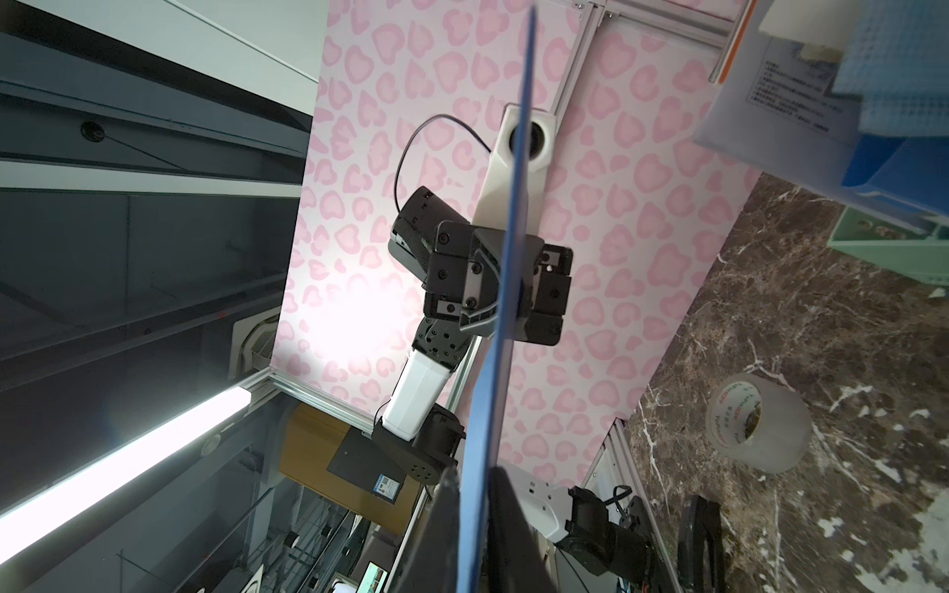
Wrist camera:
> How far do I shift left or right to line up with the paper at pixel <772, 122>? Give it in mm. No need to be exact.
211 millimetres right
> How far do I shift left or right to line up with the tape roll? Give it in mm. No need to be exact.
319 millimetres right
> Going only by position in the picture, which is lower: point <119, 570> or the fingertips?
point <119, 570>
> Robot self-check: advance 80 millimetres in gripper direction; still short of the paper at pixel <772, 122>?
yes
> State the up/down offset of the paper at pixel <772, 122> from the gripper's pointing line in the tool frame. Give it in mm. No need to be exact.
87 millimetres up
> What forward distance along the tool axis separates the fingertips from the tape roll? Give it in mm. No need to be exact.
207 millimetres
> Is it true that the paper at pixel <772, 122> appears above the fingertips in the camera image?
yes
